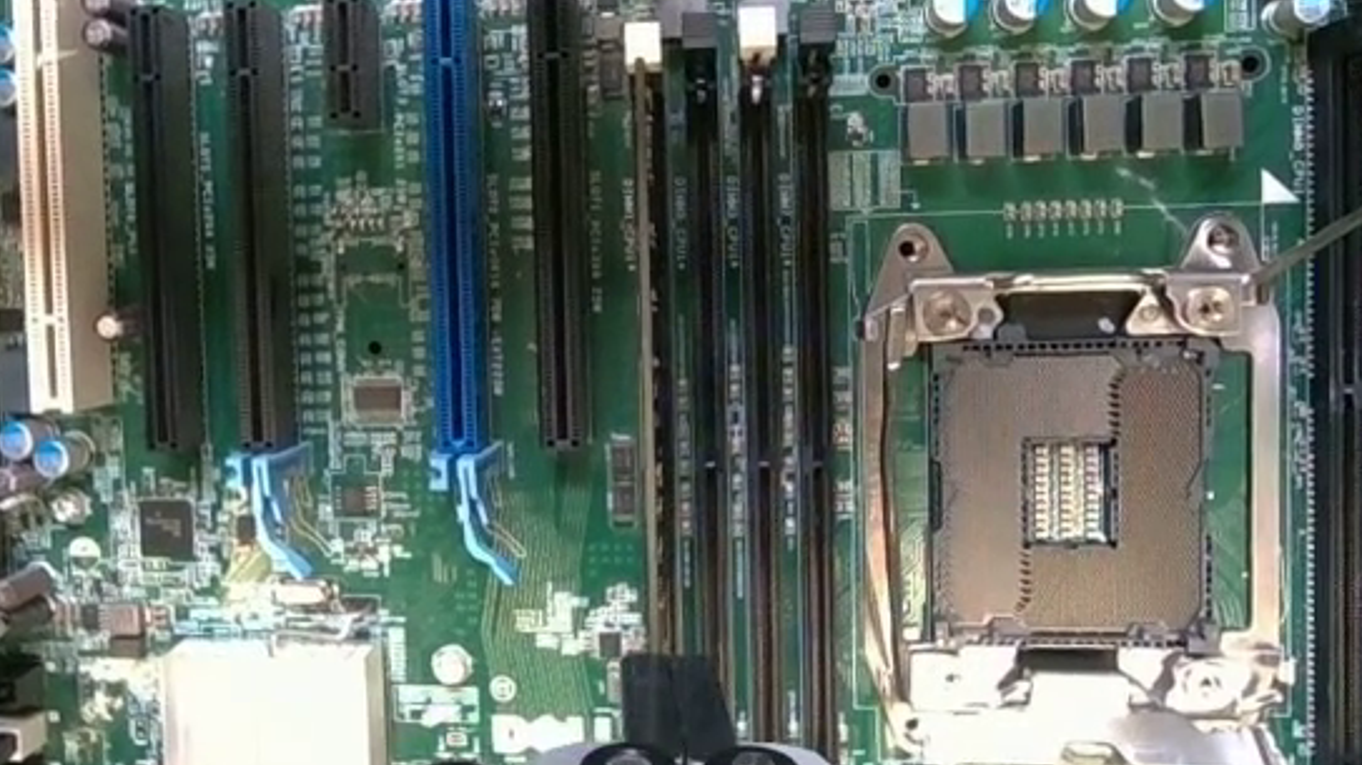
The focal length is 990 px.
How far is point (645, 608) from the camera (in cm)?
19.7
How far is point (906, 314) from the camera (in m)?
0.188
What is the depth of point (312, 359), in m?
0.205
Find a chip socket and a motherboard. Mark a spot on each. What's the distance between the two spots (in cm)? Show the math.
Chip socket: at (1069, 445), depth ≈ 18.8 cm
Motherboard: at (696, 199), depth ≈ 19.1 cm
Difference across the image ≈ 8.6 cm
Depth difference = 19.1 - 18.8 = 0.3 cm
Total distance = sqrt(difference across the image^2 + depth difference^2) = sqrt(8.6^2 + 0.3^2) = 8.6 cm
